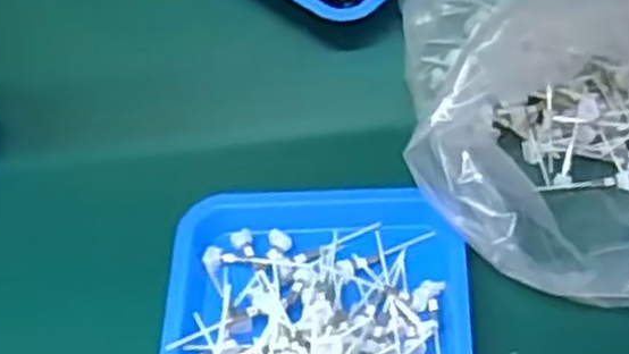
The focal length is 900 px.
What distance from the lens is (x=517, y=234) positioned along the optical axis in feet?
2.233

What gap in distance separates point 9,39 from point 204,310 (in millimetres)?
361

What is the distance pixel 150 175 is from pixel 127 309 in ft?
0.471

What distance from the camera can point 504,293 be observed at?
2.268 feet

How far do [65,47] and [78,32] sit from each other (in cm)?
2.1

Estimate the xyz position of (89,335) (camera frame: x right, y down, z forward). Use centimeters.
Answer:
(-17.1, 12.4, 73.3)

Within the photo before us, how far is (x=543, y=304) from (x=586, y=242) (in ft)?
0.220

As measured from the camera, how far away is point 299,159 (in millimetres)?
851

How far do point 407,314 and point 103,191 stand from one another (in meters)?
0.309

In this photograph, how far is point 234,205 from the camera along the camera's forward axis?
2.467ft

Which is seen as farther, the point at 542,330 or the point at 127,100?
the point at 127,100

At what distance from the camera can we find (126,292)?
0.765 metres

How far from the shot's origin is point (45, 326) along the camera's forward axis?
0.741 m

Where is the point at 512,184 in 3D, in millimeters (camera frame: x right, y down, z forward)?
(155, 5, 690)

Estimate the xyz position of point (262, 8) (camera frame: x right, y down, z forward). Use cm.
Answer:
(-4.7, -16.6, 92.8)

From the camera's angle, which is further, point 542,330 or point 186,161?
point 186,161

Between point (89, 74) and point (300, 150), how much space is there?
0.687ft

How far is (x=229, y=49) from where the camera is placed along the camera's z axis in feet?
3.006

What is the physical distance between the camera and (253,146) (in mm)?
865

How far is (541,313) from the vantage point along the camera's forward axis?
2.239 ft

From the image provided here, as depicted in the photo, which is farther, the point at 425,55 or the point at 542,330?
the point at 425,55
